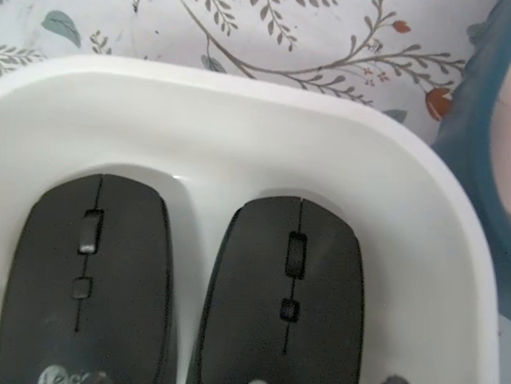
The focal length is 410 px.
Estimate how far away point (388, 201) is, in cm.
15.3
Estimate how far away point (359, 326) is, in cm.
15.0
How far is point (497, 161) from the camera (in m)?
0.165
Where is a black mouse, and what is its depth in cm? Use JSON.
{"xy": [280, 338], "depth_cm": 14.4}
